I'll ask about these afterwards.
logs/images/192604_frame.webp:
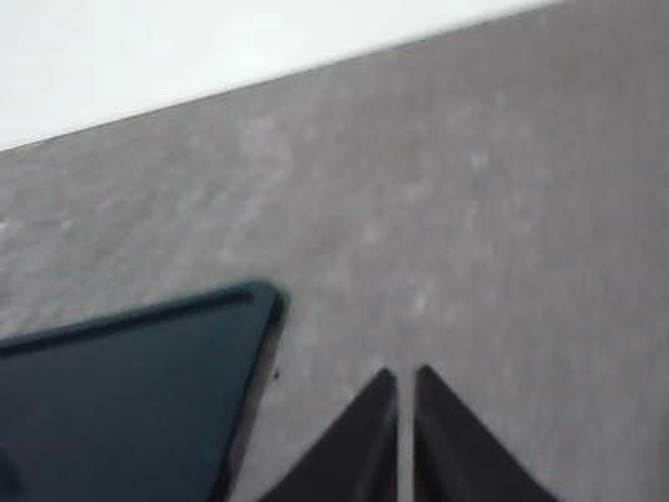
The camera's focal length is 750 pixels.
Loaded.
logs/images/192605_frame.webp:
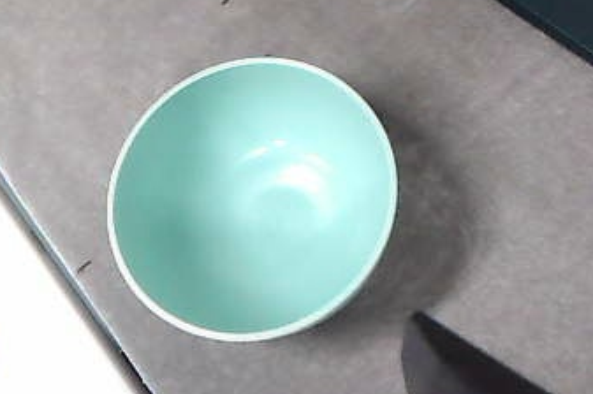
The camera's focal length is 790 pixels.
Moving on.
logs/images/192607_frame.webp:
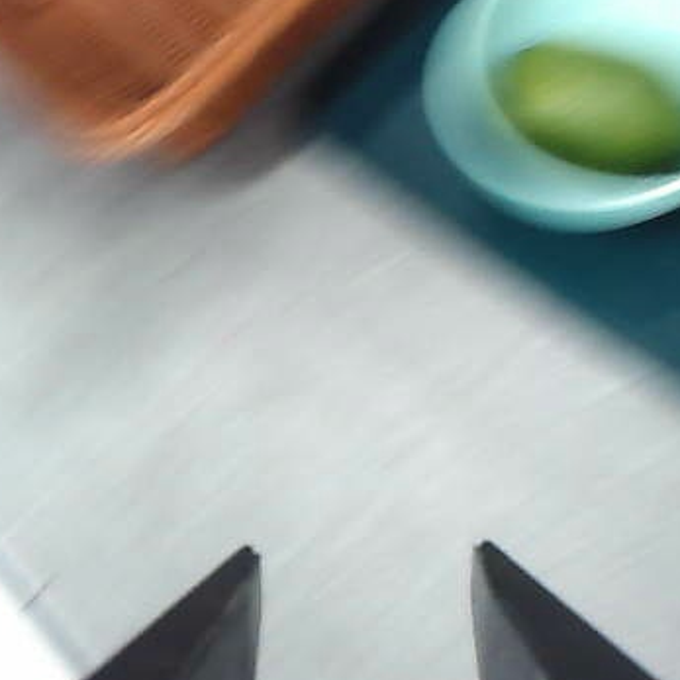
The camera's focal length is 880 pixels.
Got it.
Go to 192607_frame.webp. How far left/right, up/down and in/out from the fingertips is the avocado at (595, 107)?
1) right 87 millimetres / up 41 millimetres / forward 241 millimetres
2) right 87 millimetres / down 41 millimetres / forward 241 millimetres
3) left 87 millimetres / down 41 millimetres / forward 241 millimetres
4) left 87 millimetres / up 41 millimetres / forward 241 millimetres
1) right 87 millimetres / up 41 millimetres / forward 241 millimetres
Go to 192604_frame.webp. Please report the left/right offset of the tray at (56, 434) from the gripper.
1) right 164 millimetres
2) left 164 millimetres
2) left 164 millimetres
